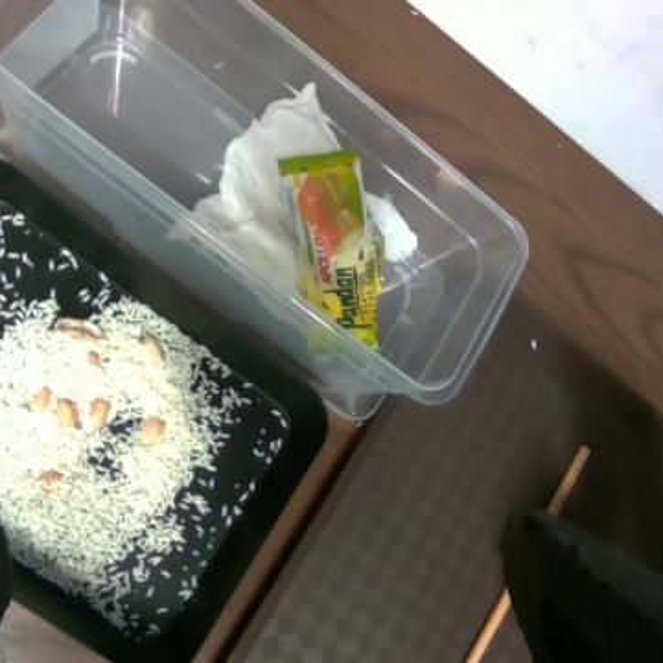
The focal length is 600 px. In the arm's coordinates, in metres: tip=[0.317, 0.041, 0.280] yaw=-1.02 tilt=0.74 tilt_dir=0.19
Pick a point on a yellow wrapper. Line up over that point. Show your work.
Yellow wrapper: at (336, 249)
Going straight down, the gripper lands at: (106, 486)
Error right in the image ≈ 0.135 m
Error up in the image ≈ 0.154 m
Image right, in the arm's axes = (cos(yaw), sin(yaw)) = (cos(-1.02), sin(-1.02)) = (0.523, -0.852)
Image up, in the arm's axes = (-sin(yaw), cos(yaw)) = (0.852, 0.523)
Move = error right × image right + error up × image up = 0.135 × (0.523, -0.852) + 0.154 × (0.852, 0.523) = (0.202, -0.034) m
Goal = tip + move = (0.317, 0.041) + (0.202, -0.034) = (0.519, 0.007) m
Length of the move = √(0.202² + (-0.034)²) = 0.205 m
Lined up before moving (within 0.02 m)? 0.205 ≥ 0.02, so no
